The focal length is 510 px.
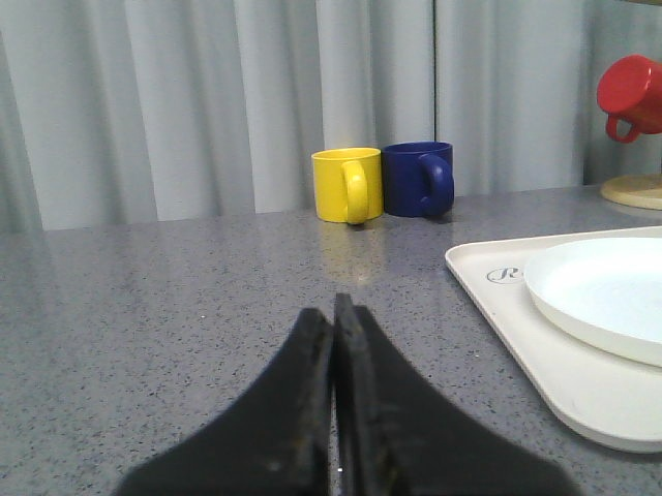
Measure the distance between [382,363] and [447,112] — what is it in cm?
63.0

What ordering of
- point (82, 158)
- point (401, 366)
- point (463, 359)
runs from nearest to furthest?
1. point (401, 366)
2. point (463, 359)
3. point (82, 158)

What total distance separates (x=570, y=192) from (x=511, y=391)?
47.9 cm

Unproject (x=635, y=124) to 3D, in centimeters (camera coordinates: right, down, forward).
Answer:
(33.8, -11.2, 57.0)

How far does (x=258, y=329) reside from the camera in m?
0.373

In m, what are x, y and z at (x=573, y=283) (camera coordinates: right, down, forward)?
(0.188, 0.046, 0.398)

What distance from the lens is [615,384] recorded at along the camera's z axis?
0.276 meters

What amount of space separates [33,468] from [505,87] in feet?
2.150

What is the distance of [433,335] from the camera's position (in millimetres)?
345

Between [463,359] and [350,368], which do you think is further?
[463,359]

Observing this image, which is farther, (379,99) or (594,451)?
(379,99)

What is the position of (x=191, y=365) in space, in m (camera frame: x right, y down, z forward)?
(-0.091, 0.092, 0.332)

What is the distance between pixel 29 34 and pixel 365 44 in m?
0.424

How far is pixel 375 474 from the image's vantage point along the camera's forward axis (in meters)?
0.070

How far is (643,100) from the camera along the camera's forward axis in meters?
0.536

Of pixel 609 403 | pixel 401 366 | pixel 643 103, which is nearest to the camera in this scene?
pixel 401 366

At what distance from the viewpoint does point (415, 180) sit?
61.2 centimetres

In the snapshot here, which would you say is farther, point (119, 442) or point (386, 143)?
point (386, 143)

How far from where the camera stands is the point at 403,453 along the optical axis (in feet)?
0.204

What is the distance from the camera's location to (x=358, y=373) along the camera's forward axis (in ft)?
0.292

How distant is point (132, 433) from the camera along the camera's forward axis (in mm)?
272

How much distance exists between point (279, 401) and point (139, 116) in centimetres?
69.1

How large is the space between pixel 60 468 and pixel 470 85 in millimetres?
612
